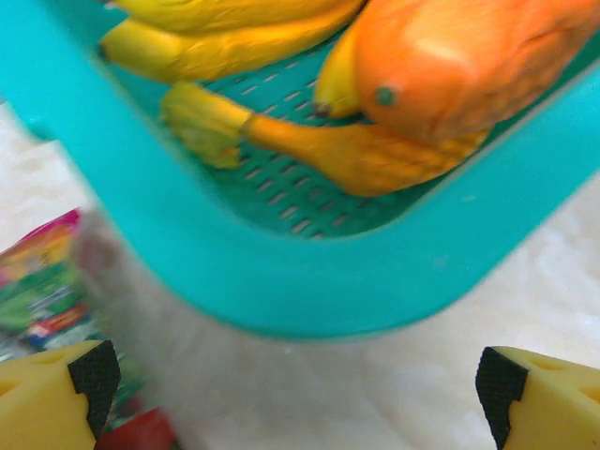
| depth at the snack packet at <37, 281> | 126 mm |
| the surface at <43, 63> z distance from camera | 65 mm |
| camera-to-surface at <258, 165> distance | 178 mm |
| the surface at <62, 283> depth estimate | 127 mm |
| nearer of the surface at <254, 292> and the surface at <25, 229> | the surface at <254, 292> |
